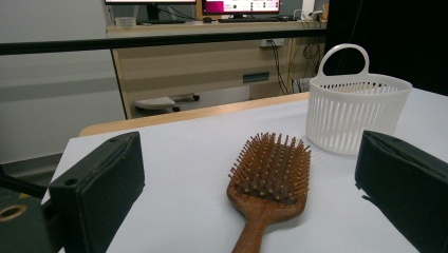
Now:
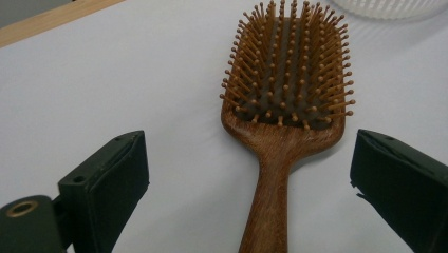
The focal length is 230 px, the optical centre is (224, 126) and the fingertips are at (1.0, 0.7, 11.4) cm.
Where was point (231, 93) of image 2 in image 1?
[236, 177]
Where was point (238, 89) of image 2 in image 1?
[239, 173]
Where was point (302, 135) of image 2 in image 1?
[276, 206]
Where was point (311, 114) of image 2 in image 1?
[282, 193]
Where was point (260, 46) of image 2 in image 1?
[256, 154]
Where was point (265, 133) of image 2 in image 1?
[253, 202]
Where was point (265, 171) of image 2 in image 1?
[249, 222]
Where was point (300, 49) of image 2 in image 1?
[278, 156]
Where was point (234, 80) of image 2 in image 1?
[238, 168]
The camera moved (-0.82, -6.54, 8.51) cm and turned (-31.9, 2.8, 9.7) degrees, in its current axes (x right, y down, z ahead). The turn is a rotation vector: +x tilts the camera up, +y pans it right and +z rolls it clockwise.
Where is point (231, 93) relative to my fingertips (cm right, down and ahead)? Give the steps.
In image 1: (236, 177)
Lens distortion: small
Without the rotation = (236, 177) rotated by (31.9, -2.8, -9.7) degrees = (222, 44)
Shift in y = 44 - 93 = -49 px
Pixels from centre = 44 - 126 = -82 px
Depth = (focal length × move down - pixels from centre × move ahead) / shift = (230 × (-6.54) - (-82) × 8.51) / (-49) = (-1504.2 - (-697.82)) / (-49) = -806.38 / (-49) = 16.5 cm
Right of the camera = (x - centre x) × depth / focal length = (231 - 224) × 16.5 / 230 = 0.5 cm
Down from the camera = (y - centre y) × depth / focal length = (93 - 126) × 16.5 / 230 = -2.4 cm
From the fingertips = (right, down, depth) - fingertips = (0.5, -2.4, 16.5) - (1.0, 0.7, 11.4) = (-0.5, -3.1, 5.1) cm
Would the fingertips close on that exact spot? no
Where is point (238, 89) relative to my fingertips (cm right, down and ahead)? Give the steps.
In image 1: (239, 173)
Lens distortion: small
Without the rotation = (239, 173) rotated by (31.9, -2.8, -9.7) degrees = (225, 39)
Shift in y = 39 - 89 = -50 px
Pixels from centre = 39 - 126 = -87 px
Depth = (focal length × move down - pixels from centre × move ahead) / shift = (230 × (-6.54) - (-87) × 8.51) / (-50) = (-1504.2 - (-740.37)) / (-50) = -763.83 / (-50) = 15.3 cm
Right of the camera = (x - centre x) × depth / focal length = (238 - 224) × 15.3 / 230 = 0.9 cm
Down from the camera = (y - centre y) × depth / focal length = (89 - 126) × 15.3 / 230 = -2.5 cm
From the fingertips = (right, down, depth) - fingertips = (0.9, -2.5, 15.3) - (1.0, 0.7, 11.4) = (-0.1, -3.2, 3.9) cm
Would the fingertips close on that exact spot? no
